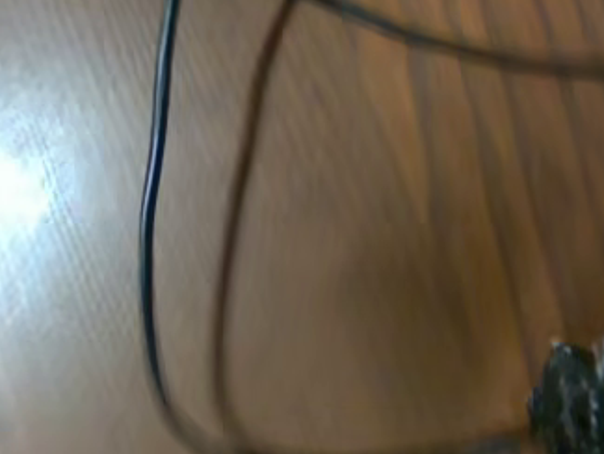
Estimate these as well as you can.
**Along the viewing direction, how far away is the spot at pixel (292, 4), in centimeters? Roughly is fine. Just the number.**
21

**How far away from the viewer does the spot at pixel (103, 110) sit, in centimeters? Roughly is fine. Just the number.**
22

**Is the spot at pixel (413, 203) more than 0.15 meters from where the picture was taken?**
Yes

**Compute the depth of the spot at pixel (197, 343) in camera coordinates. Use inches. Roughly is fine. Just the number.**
9

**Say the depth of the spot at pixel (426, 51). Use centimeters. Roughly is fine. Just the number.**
21

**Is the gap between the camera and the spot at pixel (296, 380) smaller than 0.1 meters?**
No

